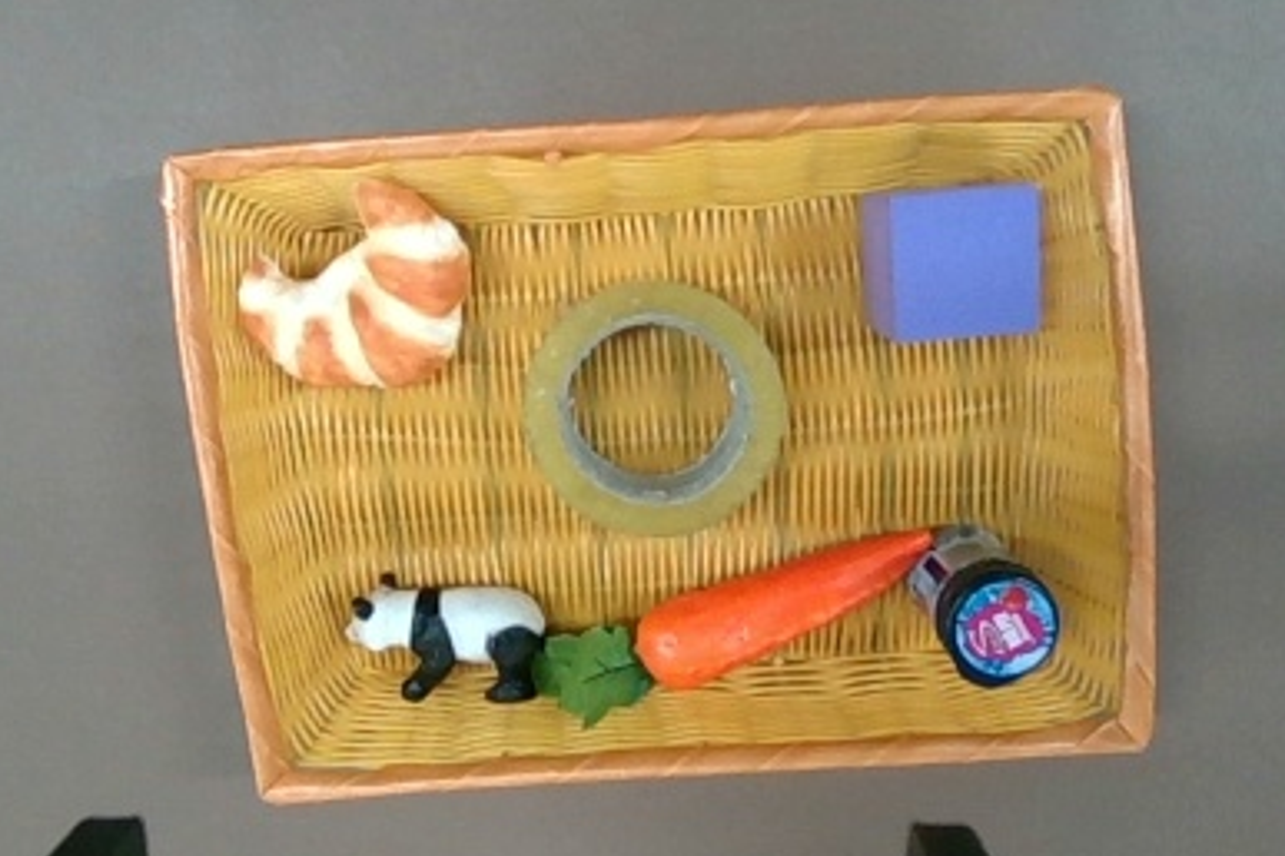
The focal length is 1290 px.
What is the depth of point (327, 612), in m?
0.61
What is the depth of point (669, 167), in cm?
55.1
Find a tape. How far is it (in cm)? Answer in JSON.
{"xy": [645, 502], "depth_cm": 56.4}
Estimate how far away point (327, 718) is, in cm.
59.6
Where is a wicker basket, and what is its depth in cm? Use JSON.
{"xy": [1021, 436], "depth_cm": 59.4}
